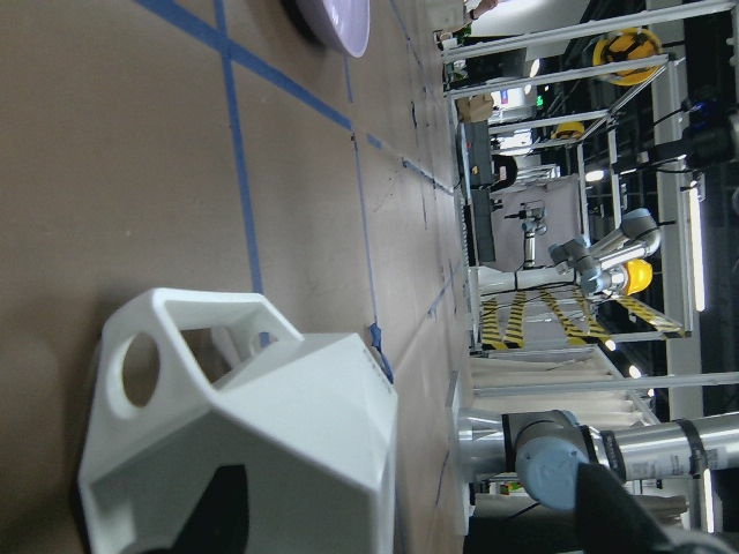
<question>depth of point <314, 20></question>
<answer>Depth: 33.2 centimetres.</answer>
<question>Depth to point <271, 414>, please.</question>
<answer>About 13.2 centimetres from the camera.</answer>
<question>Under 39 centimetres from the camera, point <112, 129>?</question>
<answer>Yes.</answer>
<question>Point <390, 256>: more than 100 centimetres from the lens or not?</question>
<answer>No.</answer>
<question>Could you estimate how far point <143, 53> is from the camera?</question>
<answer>18.1 centimetres, roughly.</answer>
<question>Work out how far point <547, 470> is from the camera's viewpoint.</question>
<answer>Maybe 88.1 centimetres.</answer>
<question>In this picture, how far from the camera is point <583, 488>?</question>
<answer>Close to 14.0 centimetres.</answer>
